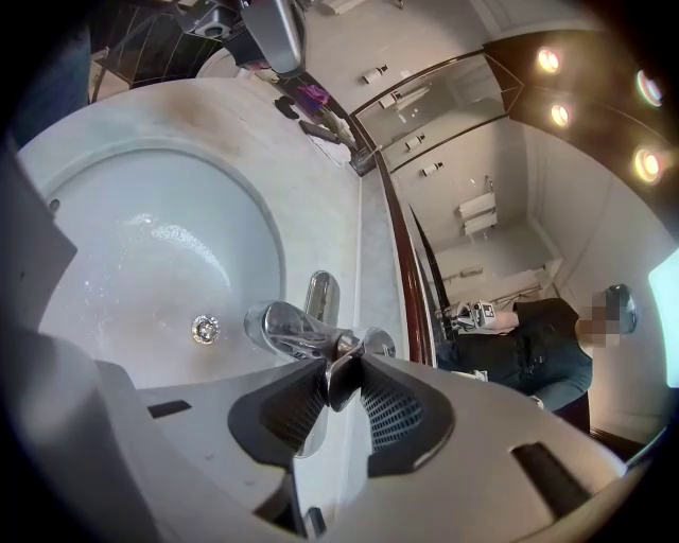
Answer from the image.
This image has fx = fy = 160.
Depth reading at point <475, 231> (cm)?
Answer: 123.3 centimetres
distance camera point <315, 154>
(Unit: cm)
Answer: 41.2 centimetres
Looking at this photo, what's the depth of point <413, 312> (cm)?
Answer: 23.4 centimetres
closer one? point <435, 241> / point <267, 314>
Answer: point <267, 314>
